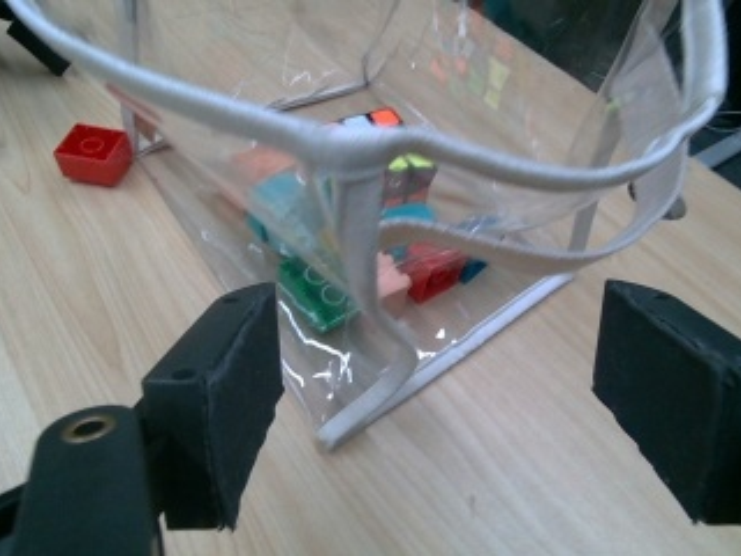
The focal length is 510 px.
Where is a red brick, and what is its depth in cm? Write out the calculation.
Pixel: (93, 151)
Opposite edges: (88, 184), (97, 126)
Size in pixels = sqrt((97 - 88)^2 + (184 - 126)^2) = 59 px
Real size: about 3.9 cm
Depth = focal length * real size / size in pixels = 510 * 3.9 / 59 = 33.7 cm
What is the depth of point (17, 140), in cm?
33.1
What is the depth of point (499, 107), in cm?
44.3
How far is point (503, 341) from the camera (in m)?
0.298
